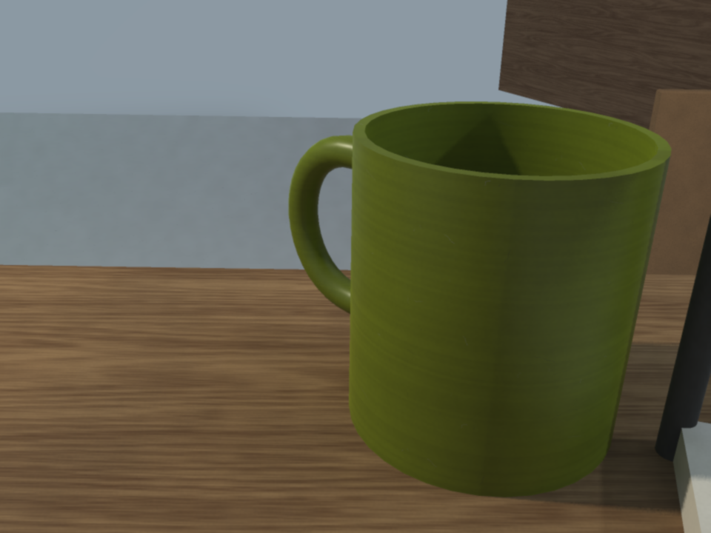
Question: What's the z-distance of the point at (509, 398) from the camera? In cm, please.
Answer: About 16.8 cm

Question: Can you estimate how far the mug seen at (487, 284) is from the point at (389, 406)? In cm, please.
Answer: About 4.7 cm

Question: How much farther from the viewer is the point at (295, 119) than the mug seen at (487, 284)? In cm, please.
Answer: About 442.6 cm

Question: What depth does the camera see the point at (478, 198) at? In cm, please.
Answer: About 14.9 cm

Question: Are the camera and the point at (706, 431) separated by more than 30 cm? True or false?
Answer: False

Question: distance camera the point at (389, 406)
In cm, please.
Answer: About 18.4 cm

Question: How far is the point at (642, 155) from where the picture was taken? In cm, please.
Answer: About 18.4 cm

